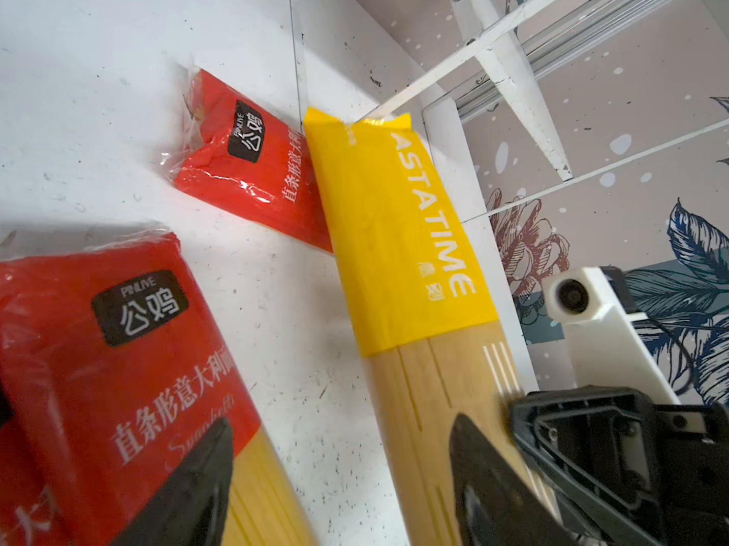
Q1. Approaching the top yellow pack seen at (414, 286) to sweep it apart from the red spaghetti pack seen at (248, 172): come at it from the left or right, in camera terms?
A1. left

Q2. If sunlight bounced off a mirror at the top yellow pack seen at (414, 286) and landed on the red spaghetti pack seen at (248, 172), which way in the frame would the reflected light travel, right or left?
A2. left

